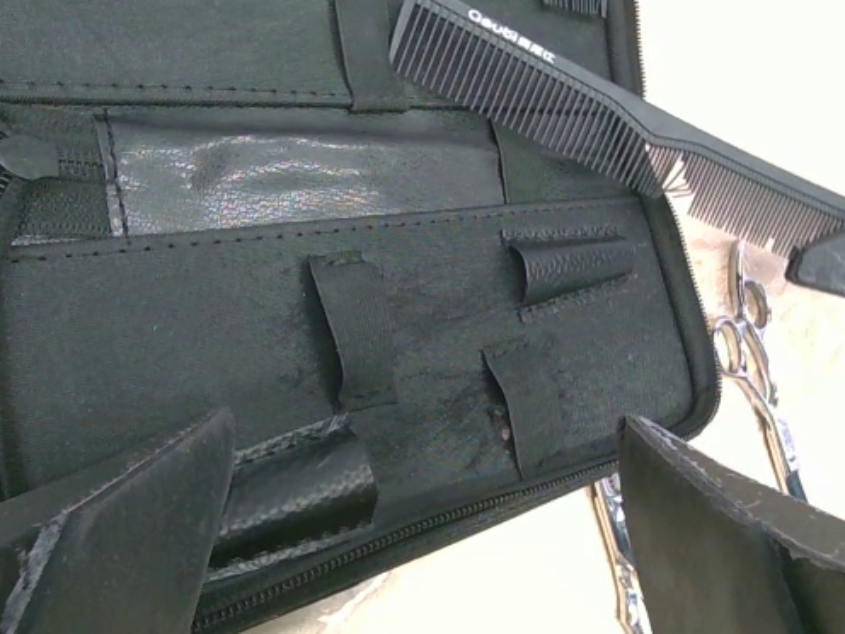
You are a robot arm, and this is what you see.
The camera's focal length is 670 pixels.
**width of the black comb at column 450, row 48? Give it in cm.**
2.8 cm.

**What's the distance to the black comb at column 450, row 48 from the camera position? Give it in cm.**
20.1 cm.

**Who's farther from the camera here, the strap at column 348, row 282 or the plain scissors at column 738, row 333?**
The plain scissors.

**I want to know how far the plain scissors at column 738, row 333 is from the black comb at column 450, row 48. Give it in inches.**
7.0 in.

